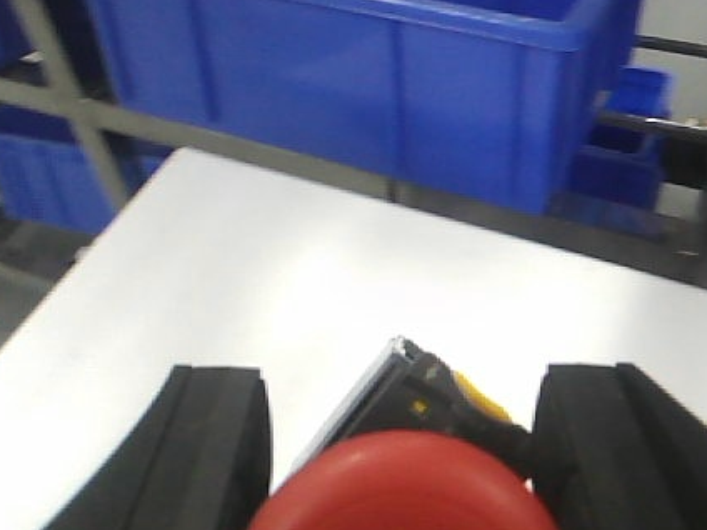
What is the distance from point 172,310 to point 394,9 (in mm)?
272

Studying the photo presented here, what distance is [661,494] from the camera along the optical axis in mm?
90

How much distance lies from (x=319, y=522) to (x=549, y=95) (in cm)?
55.0

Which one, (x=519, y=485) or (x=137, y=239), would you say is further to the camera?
(x=137, y=239)

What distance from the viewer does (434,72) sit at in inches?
24.73

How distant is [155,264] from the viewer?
623 millimetres

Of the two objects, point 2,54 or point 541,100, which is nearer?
point 541,100

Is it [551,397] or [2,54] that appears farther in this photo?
[2,54]

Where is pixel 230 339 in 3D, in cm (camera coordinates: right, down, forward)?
(-8.2, 5.0, 56.8)

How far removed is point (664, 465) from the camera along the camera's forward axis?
0.092 metres

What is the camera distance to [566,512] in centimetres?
9.5

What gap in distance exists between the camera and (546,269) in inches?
22.80

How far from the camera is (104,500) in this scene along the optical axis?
90 mm

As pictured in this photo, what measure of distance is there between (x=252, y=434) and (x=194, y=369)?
1.6cm

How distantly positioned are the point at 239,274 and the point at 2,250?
2.858 ft

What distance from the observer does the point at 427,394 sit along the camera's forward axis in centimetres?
12.4

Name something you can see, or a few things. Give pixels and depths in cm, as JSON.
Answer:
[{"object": "white table", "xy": [204, 282], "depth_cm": 60.4}]

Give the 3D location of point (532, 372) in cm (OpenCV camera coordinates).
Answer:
(11.5, 6.9, 52.6)
